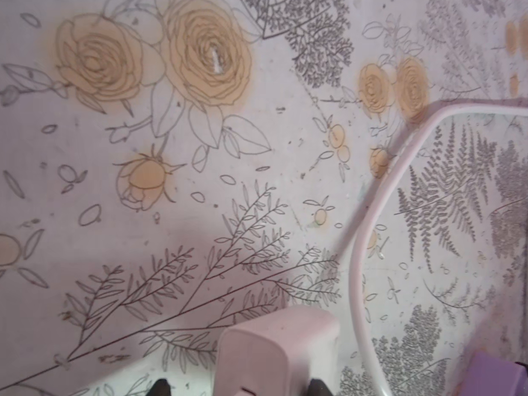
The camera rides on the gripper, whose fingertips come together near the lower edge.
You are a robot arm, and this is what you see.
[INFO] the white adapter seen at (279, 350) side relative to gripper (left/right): Right.
